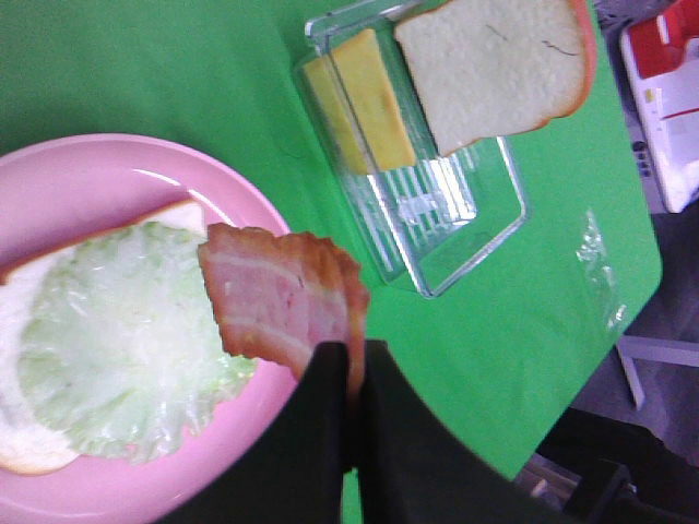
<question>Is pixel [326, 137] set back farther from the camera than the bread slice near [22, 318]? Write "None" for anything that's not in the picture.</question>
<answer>Yep</answer>
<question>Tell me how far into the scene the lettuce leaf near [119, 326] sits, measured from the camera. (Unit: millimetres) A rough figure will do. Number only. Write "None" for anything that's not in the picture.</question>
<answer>265</answer>
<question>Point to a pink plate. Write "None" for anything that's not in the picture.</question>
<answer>[110, 164]</answer>
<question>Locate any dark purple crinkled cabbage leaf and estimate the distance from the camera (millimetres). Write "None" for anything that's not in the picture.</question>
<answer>None</answer>
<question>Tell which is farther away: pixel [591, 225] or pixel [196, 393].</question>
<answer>pixel [591, 225]</answer>
